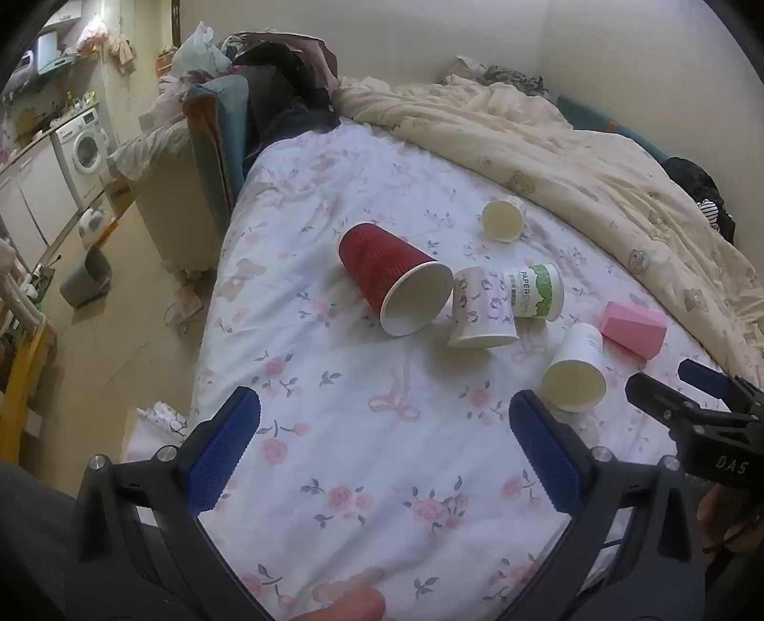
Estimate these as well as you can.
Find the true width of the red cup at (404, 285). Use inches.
About 2.9 in
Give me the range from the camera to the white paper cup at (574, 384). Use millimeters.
About 244 mm
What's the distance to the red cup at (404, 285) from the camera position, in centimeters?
About 26.6 cm
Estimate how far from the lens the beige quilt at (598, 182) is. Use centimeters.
About 53.7 cm
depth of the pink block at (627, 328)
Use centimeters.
About 29.8 cm
